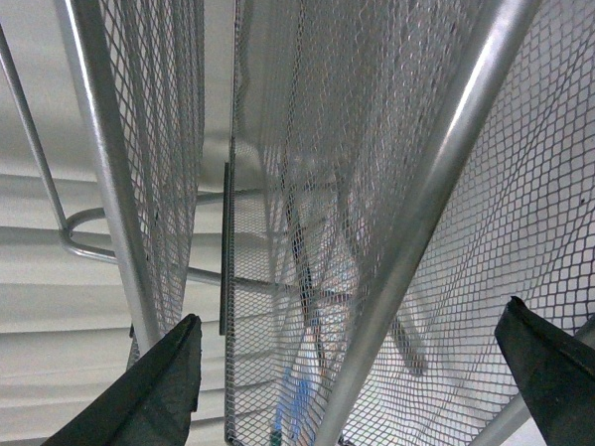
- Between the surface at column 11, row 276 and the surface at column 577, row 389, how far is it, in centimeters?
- About 62.7 centimeters apart.
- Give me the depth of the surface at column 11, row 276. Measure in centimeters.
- It's about 52.4 centimeters away.
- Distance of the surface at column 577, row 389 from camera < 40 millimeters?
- no
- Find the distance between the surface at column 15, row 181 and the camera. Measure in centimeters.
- Roughly 43.7 centimeters.
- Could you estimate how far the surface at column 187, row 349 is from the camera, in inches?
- Its depth is about 3.5 inches.
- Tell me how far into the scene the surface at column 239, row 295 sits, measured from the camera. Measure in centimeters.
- About 30.2 centimeters.
